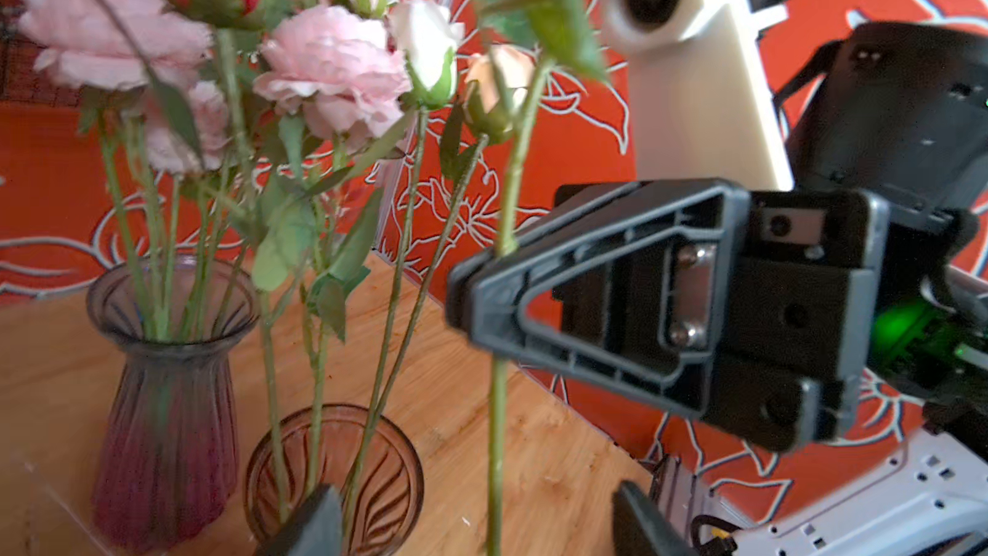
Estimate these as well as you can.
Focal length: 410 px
### Camera-to-brownish vase at (383,487) range, in inches? Return JSON.
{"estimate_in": 10.3}

### From the fingertips, how far forward (along the gripper axis) is the purple vase at (166,410), in inches? Return JSON.
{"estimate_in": 6.3}

### The brownish vase at (383,487), relative to the gripper: left side or right side? Return JSON.
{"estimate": "left"}

### Tell me whether the purple vase at (166,410) is left or right of the end effector. Return JSON.
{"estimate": "left"}

